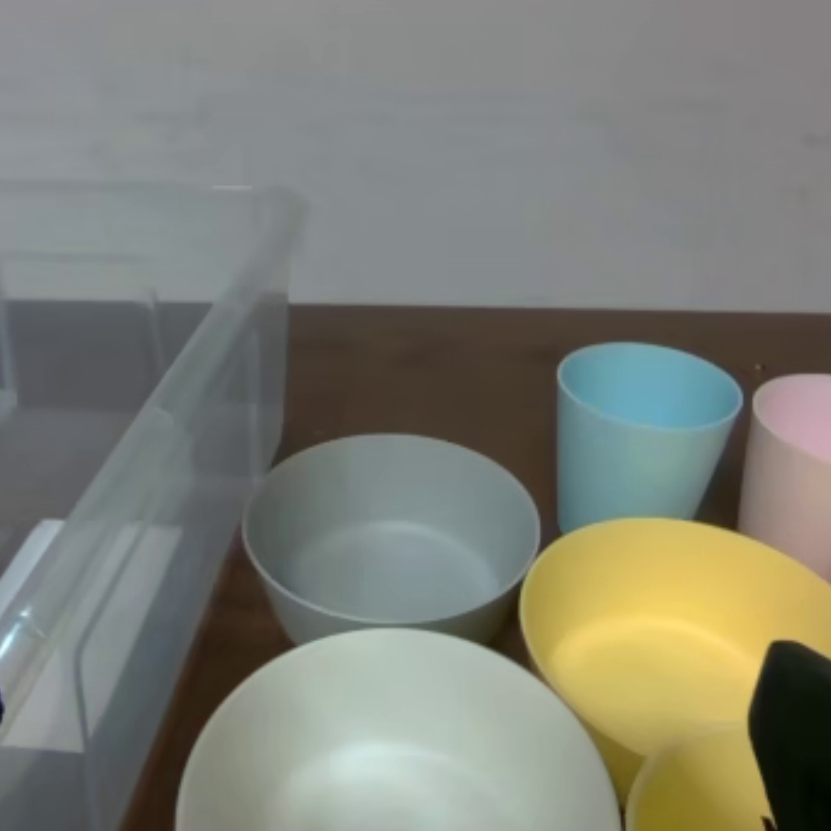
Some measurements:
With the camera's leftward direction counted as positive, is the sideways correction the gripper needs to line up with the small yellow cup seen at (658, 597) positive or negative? Negative
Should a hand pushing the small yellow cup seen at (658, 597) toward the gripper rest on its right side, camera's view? Yes
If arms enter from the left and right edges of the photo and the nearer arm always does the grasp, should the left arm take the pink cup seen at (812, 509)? No
